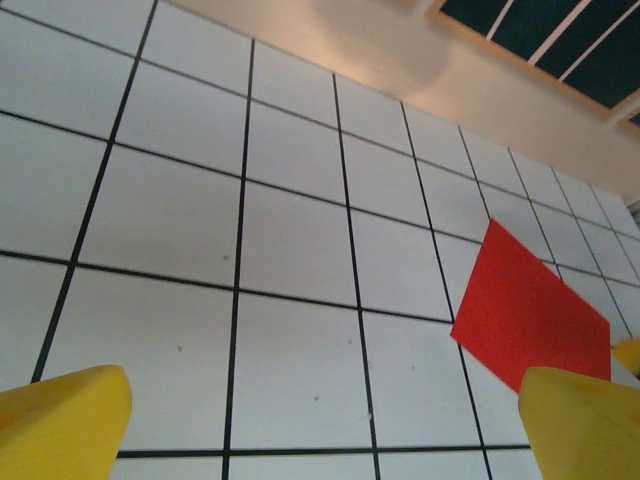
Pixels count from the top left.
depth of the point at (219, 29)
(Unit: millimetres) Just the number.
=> 411
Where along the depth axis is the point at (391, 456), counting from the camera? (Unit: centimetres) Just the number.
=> 26
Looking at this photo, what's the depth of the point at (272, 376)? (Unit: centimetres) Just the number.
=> 26
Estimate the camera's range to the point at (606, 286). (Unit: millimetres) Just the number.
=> 522
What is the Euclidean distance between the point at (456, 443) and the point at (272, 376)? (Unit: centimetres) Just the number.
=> 15
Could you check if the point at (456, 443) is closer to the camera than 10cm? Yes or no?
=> no
